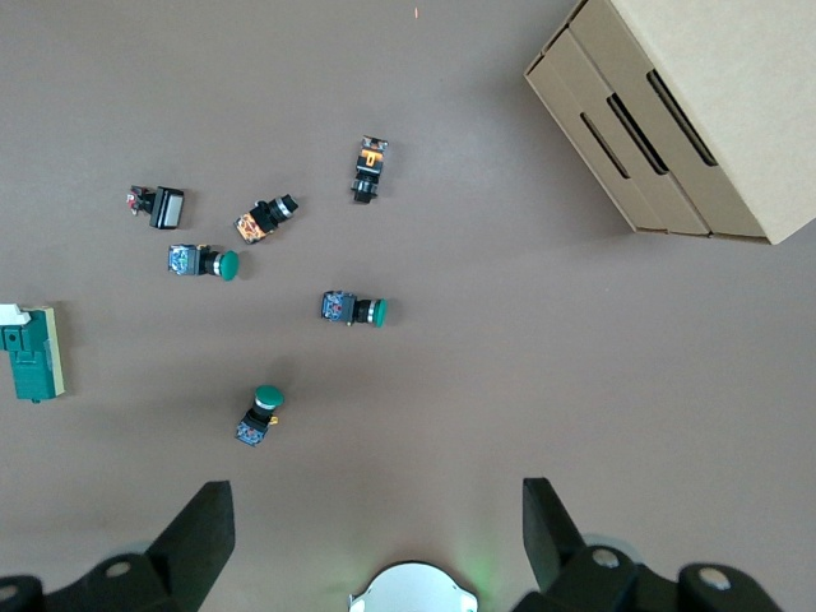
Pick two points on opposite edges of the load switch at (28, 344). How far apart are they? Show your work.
Real span ≈ 12.5 cm
Opposite edges: (24, 309), (37, 402)
Span in the image = √((37 - 24)² + (402 - 309)²) = 94 px
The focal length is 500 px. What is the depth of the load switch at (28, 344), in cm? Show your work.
Depth = focal length × real span / span in the image = 500 × 12.5 / 94 = 66.5 cm
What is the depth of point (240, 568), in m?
0.727
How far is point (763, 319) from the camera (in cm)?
64.5
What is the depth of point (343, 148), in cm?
60.8
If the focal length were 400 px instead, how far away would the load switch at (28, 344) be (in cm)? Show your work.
Depth = focal length × real span / span in the image = 400 × 12.5 / 94 = 53.2 cm
